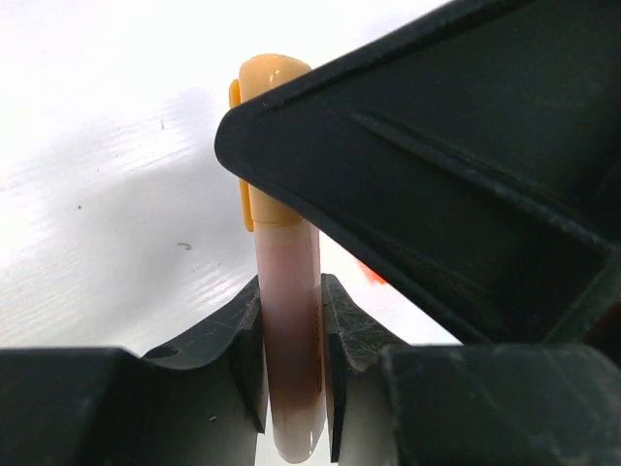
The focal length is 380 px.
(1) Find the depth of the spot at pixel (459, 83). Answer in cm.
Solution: I'd say 6.1 centimeters.
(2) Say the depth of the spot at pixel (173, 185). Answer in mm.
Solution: 203 millimeters from the camera.
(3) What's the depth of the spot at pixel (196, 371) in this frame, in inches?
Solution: 2.2 inches from the camera.
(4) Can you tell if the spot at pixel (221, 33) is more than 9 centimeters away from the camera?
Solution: Yes.
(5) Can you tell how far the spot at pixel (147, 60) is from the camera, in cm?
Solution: I'd say 19.3 centimeters.
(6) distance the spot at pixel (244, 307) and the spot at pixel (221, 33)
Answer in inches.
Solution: It comes to 6.8 inches.
